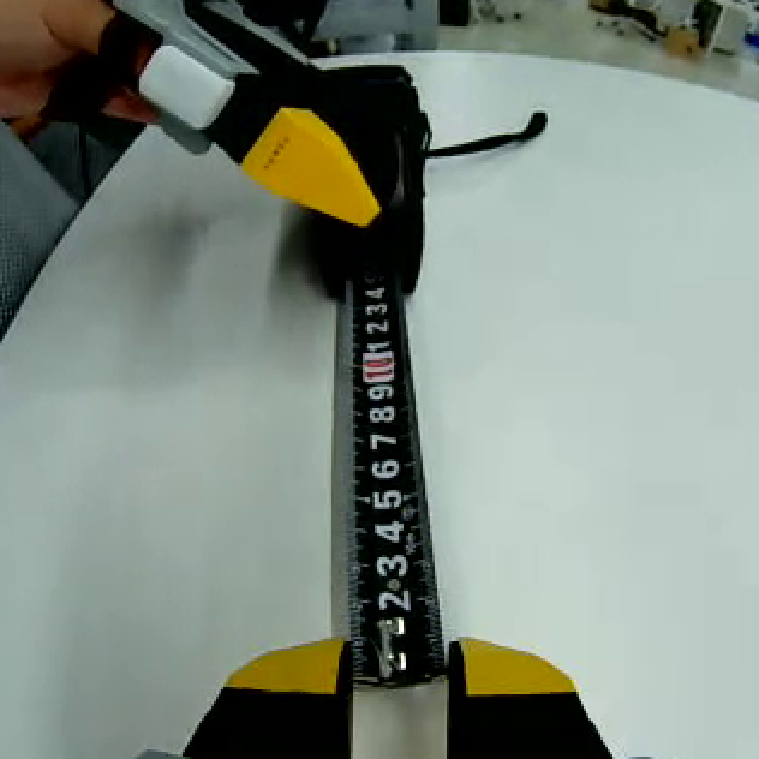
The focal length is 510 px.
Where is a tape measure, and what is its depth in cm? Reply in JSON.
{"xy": [387, 551], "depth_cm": 12.3}
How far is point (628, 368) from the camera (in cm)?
19.3
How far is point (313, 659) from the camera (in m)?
0.089
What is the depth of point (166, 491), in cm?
16.1
